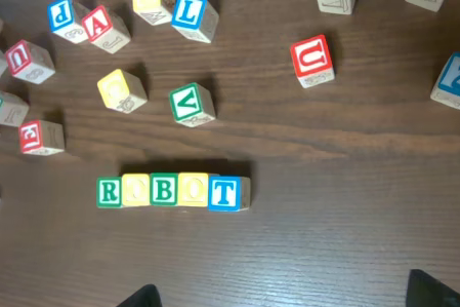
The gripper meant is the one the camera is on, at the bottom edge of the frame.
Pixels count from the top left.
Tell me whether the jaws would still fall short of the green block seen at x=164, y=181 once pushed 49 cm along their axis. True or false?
False
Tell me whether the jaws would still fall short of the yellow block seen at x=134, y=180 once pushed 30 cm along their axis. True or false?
False
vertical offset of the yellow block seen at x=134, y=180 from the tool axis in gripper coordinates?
Down 5.8 cm
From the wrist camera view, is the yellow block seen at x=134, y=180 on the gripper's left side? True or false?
True
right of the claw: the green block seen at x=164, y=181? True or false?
False
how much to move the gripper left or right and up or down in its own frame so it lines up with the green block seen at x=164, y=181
Left 10.2 cm, then down 5.5 cm
